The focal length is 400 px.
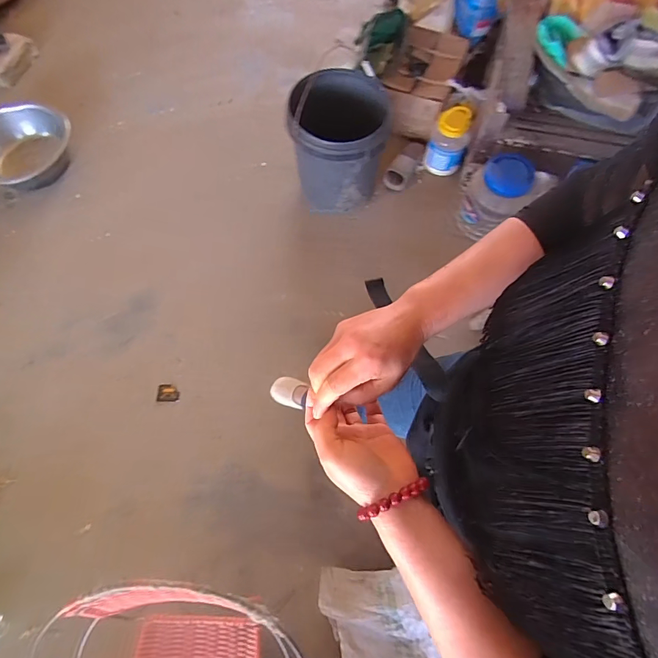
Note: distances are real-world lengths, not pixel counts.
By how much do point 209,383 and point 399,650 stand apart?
0.98 meters

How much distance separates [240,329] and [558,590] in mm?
1428

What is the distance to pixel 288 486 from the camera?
1.26 metres

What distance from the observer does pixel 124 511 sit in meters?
1.29

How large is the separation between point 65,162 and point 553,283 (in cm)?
223.9

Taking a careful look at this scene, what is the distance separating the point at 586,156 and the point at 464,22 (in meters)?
0.86

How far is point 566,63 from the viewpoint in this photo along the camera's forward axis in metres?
1.15

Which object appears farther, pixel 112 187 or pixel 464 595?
pixel 112 187

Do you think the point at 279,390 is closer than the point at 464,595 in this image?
No

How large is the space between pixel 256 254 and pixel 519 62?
3.678 feet

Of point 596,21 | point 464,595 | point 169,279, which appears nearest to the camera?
point 464,595

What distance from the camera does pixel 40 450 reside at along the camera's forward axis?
1.33 m

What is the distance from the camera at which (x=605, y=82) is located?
1136 millimetres

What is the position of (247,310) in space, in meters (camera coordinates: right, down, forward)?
(-0.324, -0.072, 1.571)

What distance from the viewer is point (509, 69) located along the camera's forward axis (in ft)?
3.99

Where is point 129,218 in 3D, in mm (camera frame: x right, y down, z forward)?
(-906, -504, 1799)

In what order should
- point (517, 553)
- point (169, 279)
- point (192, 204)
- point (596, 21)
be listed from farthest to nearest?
1. point (192, 204)
2. point (169, 279)
3. point (596, 21)
4. point (517, 553)

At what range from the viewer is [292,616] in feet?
3.71

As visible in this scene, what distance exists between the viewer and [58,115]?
1876mm

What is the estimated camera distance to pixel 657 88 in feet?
3.72

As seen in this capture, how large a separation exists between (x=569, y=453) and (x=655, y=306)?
0.09 m

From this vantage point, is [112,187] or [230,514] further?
[112,187]

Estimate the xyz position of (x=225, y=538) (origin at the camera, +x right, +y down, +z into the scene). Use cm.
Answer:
(-33.4, 67.4, 127.6)
